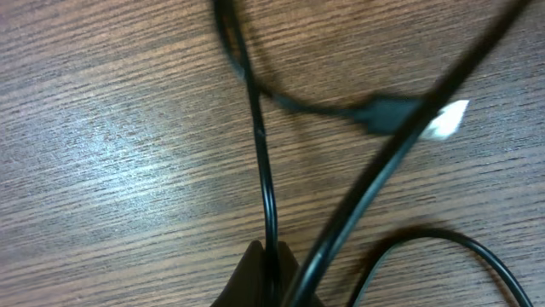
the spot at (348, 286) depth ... 104 mm.
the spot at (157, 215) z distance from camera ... 107 mm.
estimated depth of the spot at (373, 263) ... 102 mm.
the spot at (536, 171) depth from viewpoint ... 97 mm.
